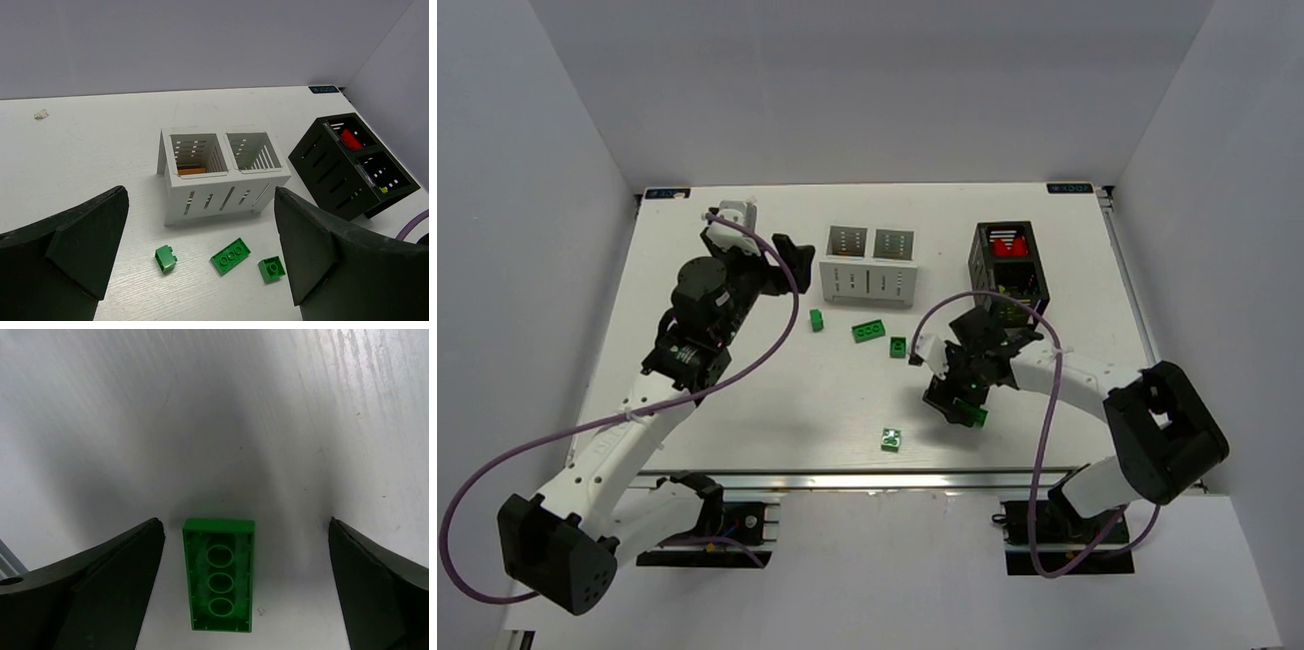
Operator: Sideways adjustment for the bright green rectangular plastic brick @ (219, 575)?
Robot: 0.013m left
